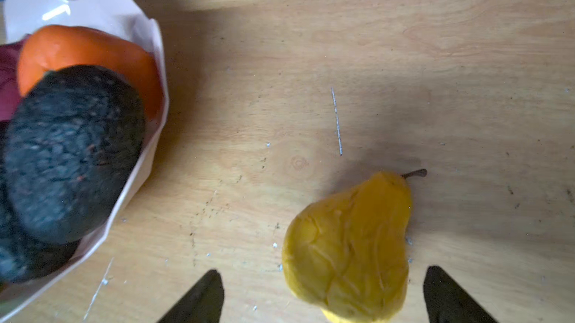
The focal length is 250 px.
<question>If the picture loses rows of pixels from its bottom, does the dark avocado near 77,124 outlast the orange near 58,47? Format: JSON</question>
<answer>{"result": "no"}</answer>
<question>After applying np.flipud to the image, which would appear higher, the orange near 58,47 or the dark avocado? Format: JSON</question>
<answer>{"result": "the dark avocado"}</answer>
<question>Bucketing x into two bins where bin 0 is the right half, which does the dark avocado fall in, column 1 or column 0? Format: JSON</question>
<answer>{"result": "column 1"}</answer>
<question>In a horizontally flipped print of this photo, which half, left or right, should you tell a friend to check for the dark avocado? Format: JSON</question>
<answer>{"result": "right"}</answer>
